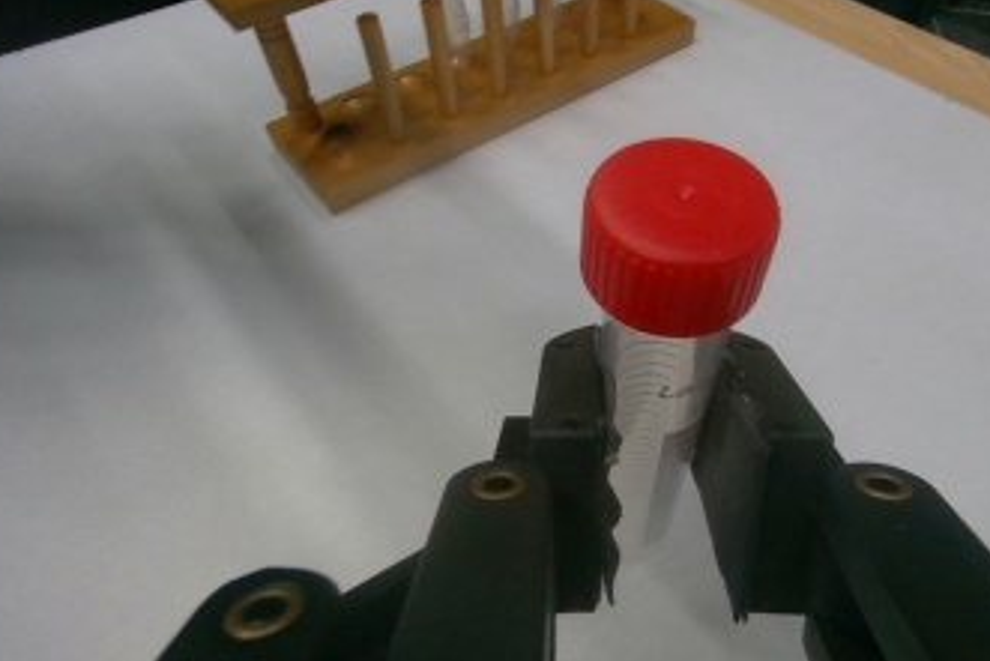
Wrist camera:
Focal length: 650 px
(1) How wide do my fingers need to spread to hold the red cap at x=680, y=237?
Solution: ~1.9 cm.
